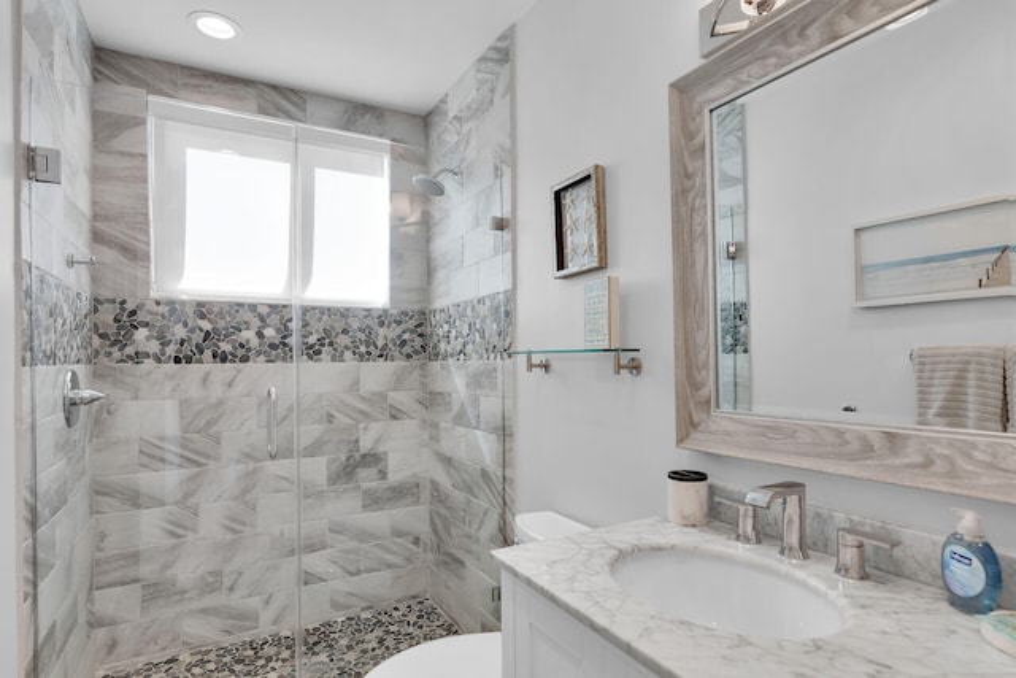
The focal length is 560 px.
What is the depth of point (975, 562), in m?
0.807
